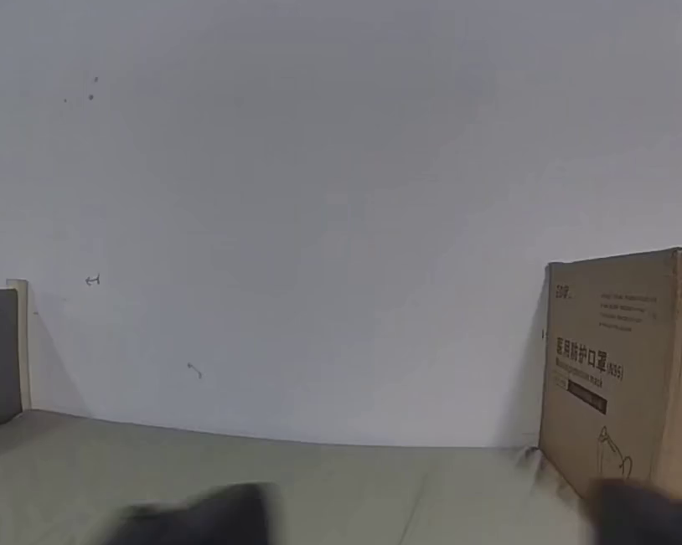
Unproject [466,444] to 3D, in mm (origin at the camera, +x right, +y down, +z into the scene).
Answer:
(320, 455, 1172)

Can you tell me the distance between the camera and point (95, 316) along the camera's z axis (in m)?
1.282

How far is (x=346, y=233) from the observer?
1222 mm

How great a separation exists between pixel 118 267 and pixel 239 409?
1.711 feet

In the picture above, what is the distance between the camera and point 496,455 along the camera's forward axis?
3.574 ft

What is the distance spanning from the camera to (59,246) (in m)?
1.300

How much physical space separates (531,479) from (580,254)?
609mm

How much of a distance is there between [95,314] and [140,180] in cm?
39.8

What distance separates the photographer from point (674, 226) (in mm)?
1130

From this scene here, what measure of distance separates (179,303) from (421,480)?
76.9 cm

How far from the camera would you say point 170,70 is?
1285 mm

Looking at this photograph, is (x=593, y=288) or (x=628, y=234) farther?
(x=628, y=234)

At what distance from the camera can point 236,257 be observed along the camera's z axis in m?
1.247

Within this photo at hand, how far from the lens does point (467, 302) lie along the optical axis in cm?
118.7

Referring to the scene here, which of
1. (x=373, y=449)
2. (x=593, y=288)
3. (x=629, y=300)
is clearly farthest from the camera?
(x=373, y=449)

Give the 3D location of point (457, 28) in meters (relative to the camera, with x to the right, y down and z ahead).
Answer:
(0.307, -0.695, 1.211)

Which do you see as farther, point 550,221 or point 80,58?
point 80,58

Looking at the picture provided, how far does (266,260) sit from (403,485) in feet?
2.135

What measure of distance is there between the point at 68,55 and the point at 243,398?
1.224m

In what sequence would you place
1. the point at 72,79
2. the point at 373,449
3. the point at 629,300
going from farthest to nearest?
the point at 72,79, the point at 373,449, the point at 629,300

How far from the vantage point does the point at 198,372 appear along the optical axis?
4.090 feet

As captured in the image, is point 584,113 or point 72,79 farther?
point 72,79

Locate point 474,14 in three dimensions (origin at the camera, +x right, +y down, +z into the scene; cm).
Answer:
(35.7, -74.9, 120.8)
